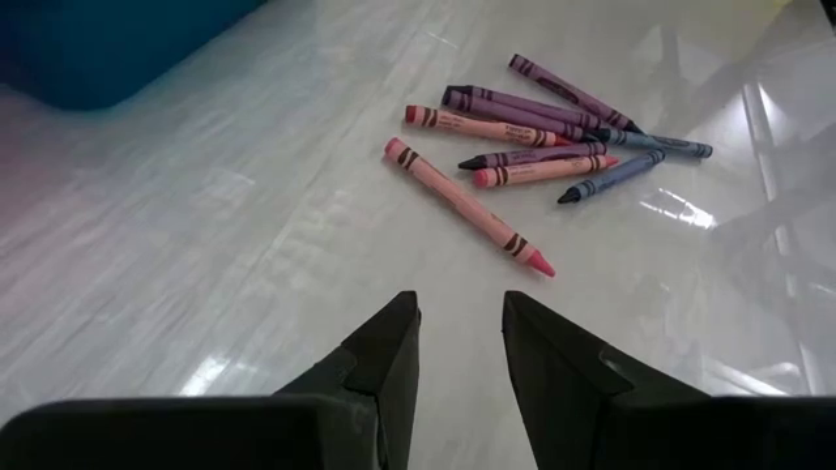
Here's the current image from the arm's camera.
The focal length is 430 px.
Pushing the blue crayon at (596, 184) over toward the pink crayon at (401, 154): right or left, camera view? left
After the wrist spins the camera half a turn around its viewing axis, where would the grey-blue crayon at (614, 137) be relative to the pink crayon at (401, 154): right or left? left
From the wrist camera's view, if the gripper slides left, is it moving toward or away from the blue crayon at (596, 184)? away from
